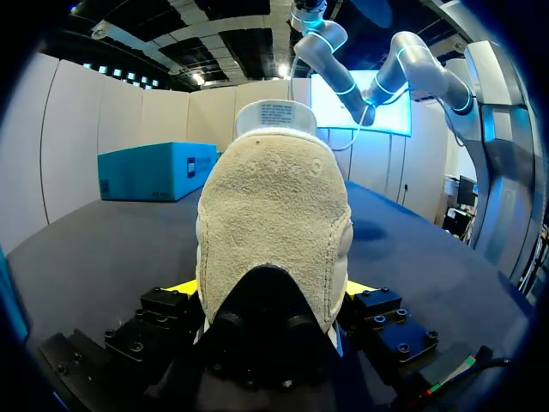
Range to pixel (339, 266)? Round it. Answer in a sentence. The estimated depth of pixel (339, 266) from the camera is 0.07m.
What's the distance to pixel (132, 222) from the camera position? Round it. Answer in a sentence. Pixel (132, 222) sits 0.26m from the camera.
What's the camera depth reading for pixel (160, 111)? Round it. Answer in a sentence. The camera is separated from pixel (160, 111) by 1.93m.
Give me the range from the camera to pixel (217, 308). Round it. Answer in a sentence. From where the picture was taken, pixel (217, 308) is about 0.06m away.
